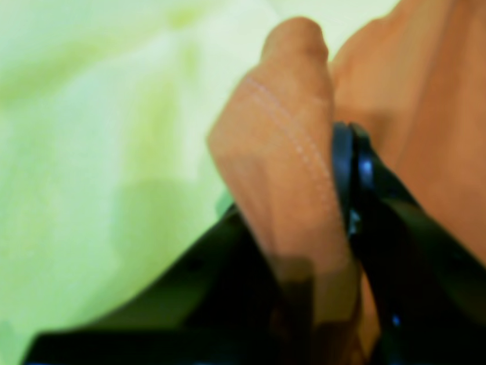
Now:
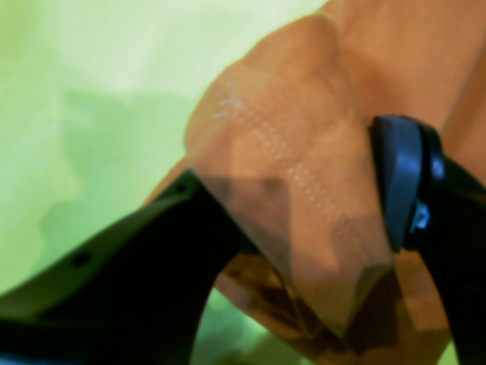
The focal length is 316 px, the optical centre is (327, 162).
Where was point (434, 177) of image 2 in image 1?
on the gripper
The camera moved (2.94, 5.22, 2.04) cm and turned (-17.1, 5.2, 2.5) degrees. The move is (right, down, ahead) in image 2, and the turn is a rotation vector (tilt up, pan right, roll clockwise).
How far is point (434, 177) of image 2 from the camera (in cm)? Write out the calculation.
Match in image 1: it moves with the camera, so can't triangulate
Estimated depth ≈ 8.8 cm
